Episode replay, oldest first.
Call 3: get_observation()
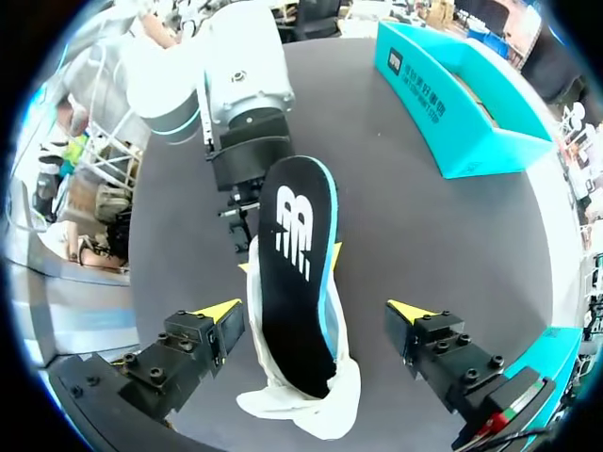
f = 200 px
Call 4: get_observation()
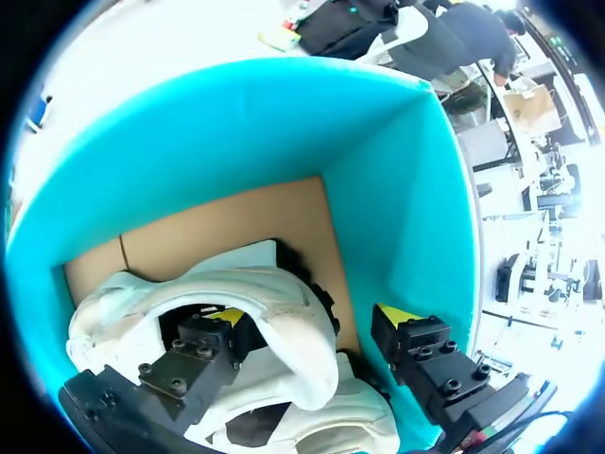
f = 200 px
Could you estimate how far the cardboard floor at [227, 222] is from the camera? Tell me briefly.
Roughly 6.2 inches from the viewpoint.
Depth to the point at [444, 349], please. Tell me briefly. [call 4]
Close to 2.5 inches.
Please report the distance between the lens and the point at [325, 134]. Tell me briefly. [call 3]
Its depth is about 12.2 inches.
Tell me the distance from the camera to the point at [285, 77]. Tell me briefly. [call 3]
6.5 inches, roughly.
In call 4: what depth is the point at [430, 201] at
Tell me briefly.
Maybe 3.0 inches.
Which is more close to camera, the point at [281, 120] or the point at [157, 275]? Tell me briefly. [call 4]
It's the point at [281, 120].
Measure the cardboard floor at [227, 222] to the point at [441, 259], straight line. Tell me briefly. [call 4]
That's roughly 6.1 inches.
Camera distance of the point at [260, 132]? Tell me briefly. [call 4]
2.8 inches or so.
